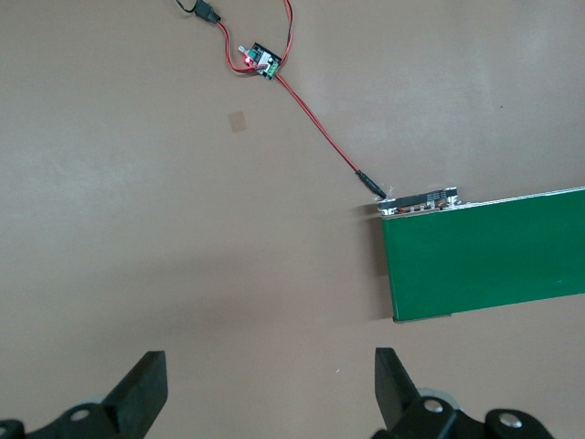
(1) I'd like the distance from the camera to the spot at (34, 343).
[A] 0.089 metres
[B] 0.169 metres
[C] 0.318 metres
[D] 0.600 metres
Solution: D
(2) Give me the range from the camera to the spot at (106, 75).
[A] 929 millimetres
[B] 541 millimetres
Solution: B
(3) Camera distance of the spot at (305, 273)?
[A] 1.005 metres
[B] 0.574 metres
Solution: B
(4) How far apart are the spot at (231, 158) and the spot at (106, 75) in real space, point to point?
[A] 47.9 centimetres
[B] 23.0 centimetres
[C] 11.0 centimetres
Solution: B
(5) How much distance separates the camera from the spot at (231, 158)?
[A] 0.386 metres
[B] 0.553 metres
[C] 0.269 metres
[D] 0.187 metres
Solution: B
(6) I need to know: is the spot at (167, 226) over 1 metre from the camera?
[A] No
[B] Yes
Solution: A
